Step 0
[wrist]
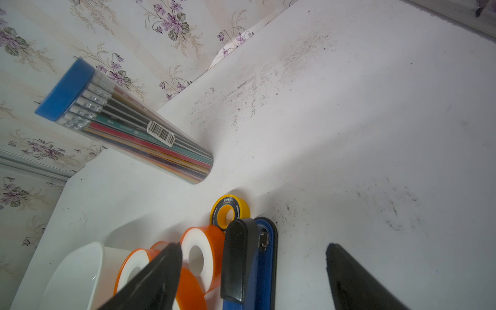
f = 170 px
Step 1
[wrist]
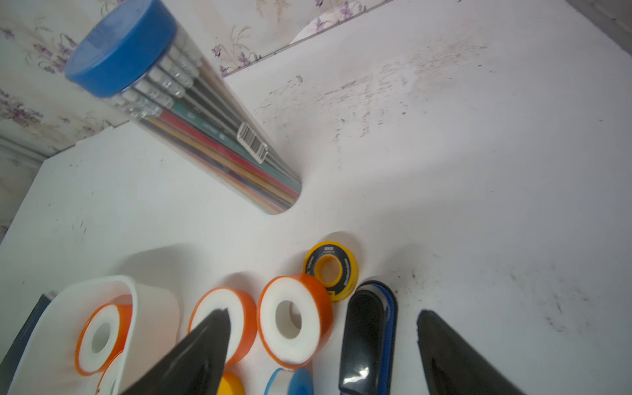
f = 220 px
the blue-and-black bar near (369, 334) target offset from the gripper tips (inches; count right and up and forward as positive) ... (1.4, -2.4, 1.4)
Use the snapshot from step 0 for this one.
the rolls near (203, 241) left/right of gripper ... left
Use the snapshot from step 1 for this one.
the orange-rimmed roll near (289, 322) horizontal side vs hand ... left
